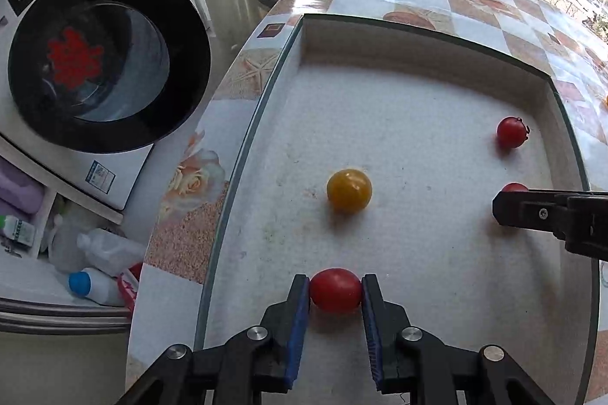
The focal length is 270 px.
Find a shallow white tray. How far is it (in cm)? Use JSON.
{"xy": [421, 46], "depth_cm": 16.9}
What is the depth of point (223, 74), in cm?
91.8
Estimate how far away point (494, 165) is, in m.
0.16
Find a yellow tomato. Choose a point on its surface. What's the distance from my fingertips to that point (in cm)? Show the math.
Where the fingertips would meet: at (335, 283), depth ≈ 13.1 cm
Yellow tomato: at (349, 190), depth ≈ 12.8 cm
Ahead = object depth − fingertip depth = 12.8 − 13.1 = -0.3 cm
Right of the fingertips ≈ 0.7 cm
Down from the fingertips ≈ -4.6 cm
Distance = √(ahead² + right² + down²) = √((-0.3)² + 0.7² + (-4.6)²) = 4.7 cm
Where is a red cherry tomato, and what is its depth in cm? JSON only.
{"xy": [335, 289], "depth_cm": 11.4}
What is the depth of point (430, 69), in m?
0.18
